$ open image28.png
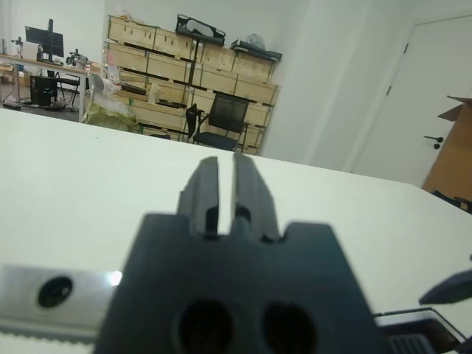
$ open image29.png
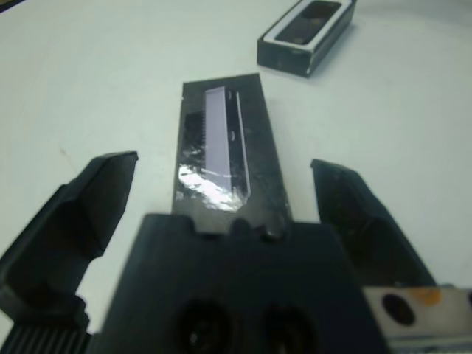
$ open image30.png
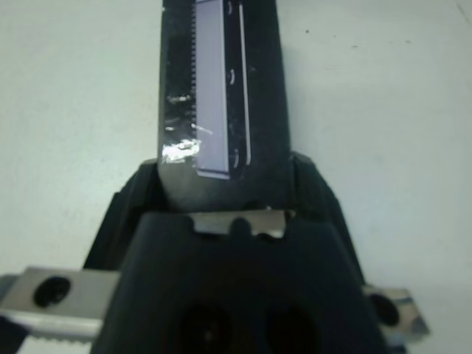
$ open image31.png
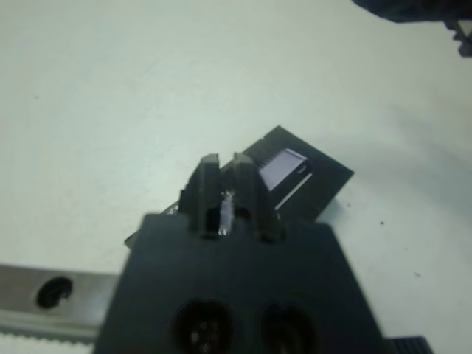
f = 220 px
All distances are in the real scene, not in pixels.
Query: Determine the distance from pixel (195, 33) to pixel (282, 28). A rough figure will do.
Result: 0.1 m
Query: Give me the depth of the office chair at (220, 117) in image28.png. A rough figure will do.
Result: 2.3 m
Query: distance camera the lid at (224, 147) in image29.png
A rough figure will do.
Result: 0.1 m
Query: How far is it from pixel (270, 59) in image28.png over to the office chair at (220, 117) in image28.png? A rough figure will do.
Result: 0.9 m
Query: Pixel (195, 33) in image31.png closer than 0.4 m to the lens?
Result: Yep
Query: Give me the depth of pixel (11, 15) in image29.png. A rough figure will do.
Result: 0.3 m
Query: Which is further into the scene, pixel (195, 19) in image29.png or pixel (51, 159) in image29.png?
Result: Pixel (195, 19) in image29.png
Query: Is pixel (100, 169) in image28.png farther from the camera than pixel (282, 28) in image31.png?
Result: Yep
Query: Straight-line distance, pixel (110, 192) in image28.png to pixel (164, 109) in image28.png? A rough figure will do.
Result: 2.3 m
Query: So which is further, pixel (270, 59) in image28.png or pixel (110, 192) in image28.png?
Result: Pixel (270, 59) in image28.png
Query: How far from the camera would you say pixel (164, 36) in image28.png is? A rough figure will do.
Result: 2.3 m
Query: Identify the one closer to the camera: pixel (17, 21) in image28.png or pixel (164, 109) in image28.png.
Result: Pixel (164, 109) in image28.png
